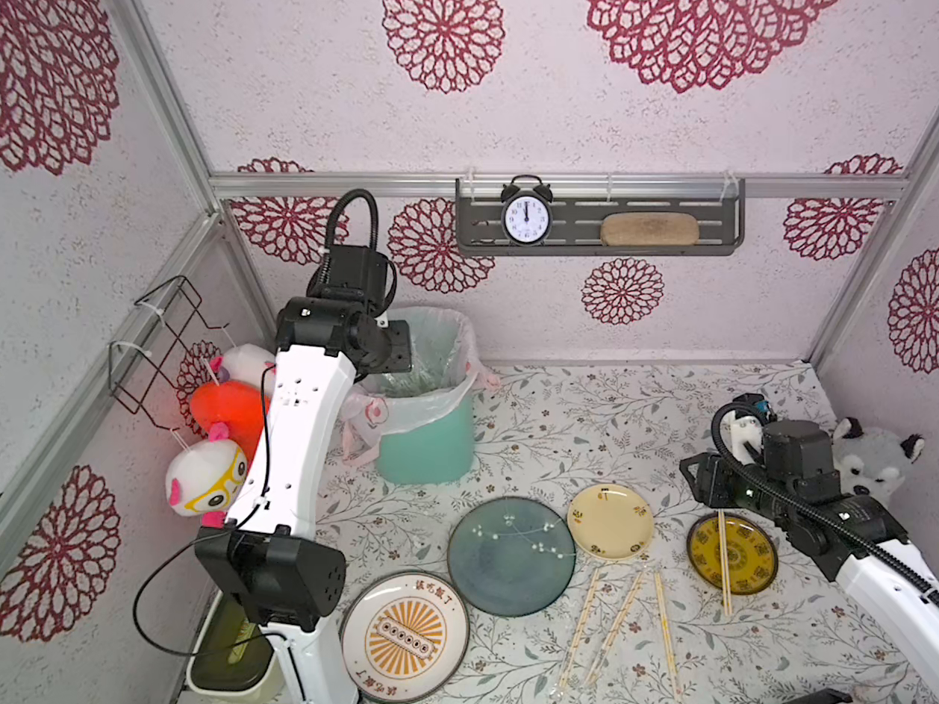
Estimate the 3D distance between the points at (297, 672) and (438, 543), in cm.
40.0
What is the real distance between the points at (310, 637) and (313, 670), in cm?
6.0
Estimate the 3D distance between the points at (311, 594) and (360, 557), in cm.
48.0
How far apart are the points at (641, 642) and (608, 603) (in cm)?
7.5
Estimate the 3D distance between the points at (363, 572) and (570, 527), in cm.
35.8
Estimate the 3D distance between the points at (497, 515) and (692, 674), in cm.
39.9
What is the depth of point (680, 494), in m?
1.03
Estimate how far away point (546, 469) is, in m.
1.07
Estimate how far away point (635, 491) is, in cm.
102.4
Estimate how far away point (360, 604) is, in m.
0.88
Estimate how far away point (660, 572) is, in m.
0.93
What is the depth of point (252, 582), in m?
0.52
